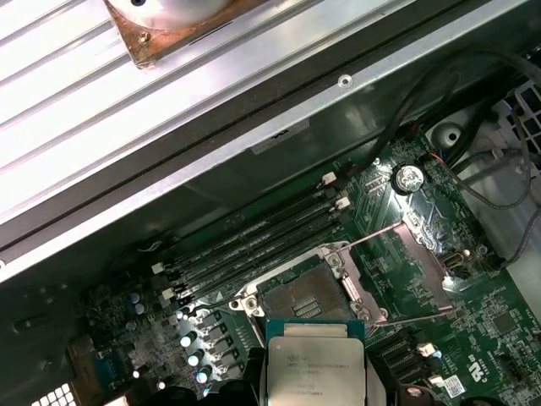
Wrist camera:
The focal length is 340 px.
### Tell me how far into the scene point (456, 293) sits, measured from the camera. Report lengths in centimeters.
24.4

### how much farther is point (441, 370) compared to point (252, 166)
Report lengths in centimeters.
5.6

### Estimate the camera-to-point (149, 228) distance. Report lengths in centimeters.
20.8

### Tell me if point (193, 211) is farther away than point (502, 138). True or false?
false

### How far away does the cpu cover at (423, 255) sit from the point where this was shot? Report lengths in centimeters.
20.1

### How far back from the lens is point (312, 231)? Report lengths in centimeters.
25.4

